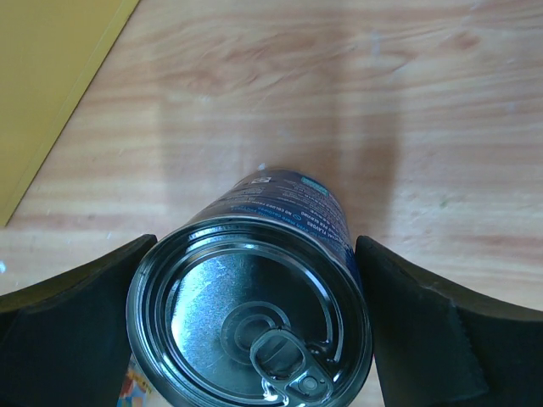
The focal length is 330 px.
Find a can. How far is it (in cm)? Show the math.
Position in the image: (248, 313)
Edges: (130, 288), (361, 288)
Span in the image = 361 - 130 = 231 px
True span ≈ 8.1 cm
Distance from the camera = focal length · true span / span in the image = 330 · 8.1 / 231 = 11.6 cm
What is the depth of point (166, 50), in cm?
20.9
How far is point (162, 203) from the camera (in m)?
0.23
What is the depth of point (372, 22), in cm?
17.9
